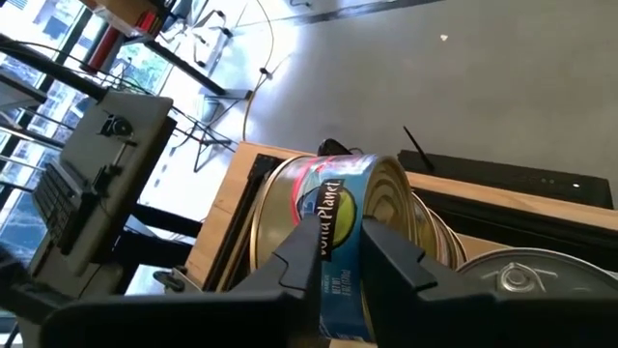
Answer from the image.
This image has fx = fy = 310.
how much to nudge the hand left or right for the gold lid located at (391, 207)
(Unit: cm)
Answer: right: 2.0 cm
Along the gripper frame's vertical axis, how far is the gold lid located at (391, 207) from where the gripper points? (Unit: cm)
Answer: up: 0.1 cm
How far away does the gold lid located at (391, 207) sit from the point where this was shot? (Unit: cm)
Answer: approximately 12.2 cm
